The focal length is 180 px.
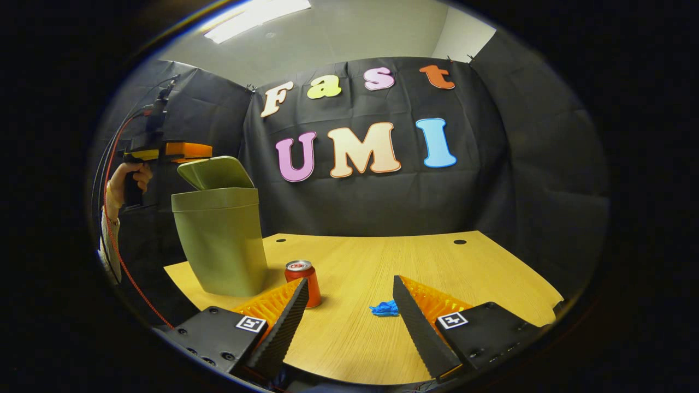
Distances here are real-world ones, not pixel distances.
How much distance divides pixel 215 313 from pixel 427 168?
0.85 meters

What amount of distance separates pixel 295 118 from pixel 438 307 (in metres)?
1.13

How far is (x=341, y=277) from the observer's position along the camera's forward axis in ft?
1.54

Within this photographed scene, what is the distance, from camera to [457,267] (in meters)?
0.42

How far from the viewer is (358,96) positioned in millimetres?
761

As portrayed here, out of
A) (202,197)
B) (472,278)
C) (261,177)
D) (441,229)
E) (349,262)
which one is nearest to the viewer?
(202,197)

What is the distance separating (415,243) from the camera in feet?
2.30

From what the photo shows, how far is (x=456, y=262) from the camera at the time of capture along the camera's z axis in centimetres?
45.1

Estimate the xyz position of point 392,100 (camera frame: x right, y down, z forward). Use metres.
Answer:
(0.251, -0.649, 0.709)

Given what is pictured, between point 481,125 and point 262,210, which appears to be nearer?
point 481,125

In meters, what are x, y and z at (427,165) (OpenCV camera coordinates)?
(0.384, -0.250, 0.721)

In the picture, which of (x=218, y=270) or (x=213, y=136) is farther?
(x=213, y=136)

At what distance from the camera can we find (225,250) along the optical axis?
303mm

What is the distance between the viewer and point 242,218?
0.33 metres

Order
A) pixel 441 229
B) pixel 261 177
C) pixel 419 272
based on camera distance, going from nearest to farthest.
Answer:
pixel 419 272 → pixel 441 229 → pixel 261 177

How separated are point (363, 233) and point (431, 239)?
13.04 inches

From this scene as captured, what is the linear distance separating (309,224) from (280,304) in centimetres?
89.4

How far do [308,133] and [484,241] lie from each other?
105.4 cm

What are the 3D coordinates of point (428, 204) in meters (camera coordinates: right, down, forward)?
(0.391, -0.046, 0.756)

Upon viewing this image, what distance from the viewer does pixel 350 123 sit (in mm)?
803

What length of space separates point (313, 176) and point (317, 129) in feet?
0.98

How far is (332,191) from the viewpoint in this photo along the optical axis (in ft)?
2.95
